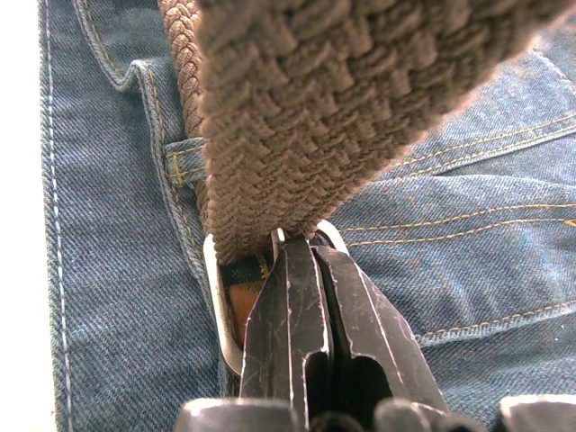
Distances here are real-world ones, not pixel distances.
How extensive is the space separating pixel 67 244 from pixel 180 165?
0.039 metres

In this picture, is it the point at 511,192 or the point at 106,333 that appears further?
the point at 511,192

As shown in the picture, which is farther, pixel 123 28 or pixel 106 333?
pixel 123 28

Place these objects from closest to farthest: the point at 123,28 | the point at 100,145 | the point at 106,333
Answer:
1. the point at 106,333
2. the point at 100,145
3. the point at 123,28

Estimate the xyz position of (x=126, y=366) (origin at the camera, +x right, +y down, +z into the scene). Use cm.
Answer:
(-4.1, 3.8, 8.9)

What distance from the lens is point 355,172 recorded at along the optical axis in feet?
0.202

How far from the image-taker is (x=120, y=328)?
0.303ft

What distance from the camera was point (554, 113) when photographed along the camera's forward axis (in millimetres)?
185

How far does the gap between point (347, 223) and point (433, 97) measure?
2.94 inches

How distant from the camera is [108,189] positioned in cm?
10.9

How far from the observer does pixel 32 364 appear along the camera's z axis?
8.4cm

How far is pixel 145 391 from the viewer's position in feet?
0.287

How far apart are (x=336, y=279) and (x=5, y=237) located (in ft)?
0.293

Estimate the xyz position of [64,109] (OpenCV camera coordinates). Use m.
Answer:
(-0.076, -0.036, 0.118)

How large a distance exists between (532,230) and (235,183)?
12.8 centimetres

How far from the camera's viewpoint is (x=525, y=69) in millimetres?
198

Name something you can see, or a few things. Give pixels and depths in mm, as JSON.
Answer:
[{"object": "buckle", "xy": [220, 296], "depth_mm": 95}, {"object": "braided belt", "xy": [324, 116], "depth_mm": 50}]

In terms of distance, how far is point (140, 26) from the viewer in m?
0.141
